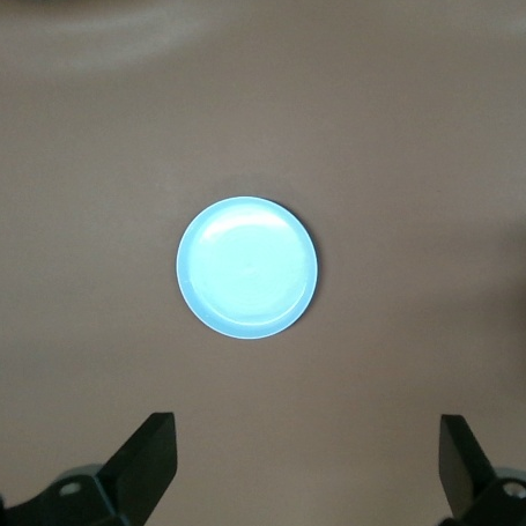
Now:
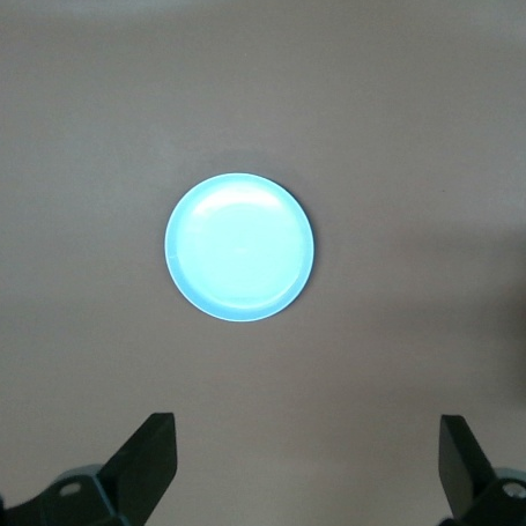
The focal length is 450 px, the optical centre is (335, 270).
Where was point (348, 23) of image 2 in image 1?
[327, 42]
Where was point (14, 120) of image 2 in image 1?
[33, 172]
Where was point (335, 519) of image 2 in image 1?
out of view
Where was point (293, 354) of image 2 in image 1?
[309, 366]
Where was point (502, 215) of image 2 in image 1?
[501, 208]
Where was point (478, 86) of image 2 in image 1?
[461, 84]
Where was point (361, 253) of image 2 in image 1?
[364, 261]
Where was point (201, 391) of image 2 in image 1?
[225, 409]
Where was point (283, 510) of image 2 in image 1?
[316, 521]
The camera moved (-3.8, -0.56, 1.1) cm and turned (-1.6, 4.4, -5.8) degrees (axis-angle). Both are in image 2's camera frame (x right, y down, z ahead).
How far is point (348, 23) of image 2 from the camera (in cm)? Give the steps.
Match in image 1: (327, 42)
Lens distortion: small
Corrected for the turn = (327, 42) rotated by (1.6, -4.4, 5.8) degrees = (316, 24)
Shift in x = 316 - 348 = -32 px
Pixels from centre = 316 - 335 = -19 px
Depth = (focal length · move right - pixels from centre · move ahead) / shift = (450 · (-3.8) - (-19) · 1.1) / (-32) = (-1710 - (-20.9)) / (-32) = -1689.1 / (-32) = 52.8 cm
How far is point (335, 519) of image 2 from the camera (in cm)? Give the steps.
Match in image 1: out of view, so can't triangulate
Depth ≈ 62.8 cm
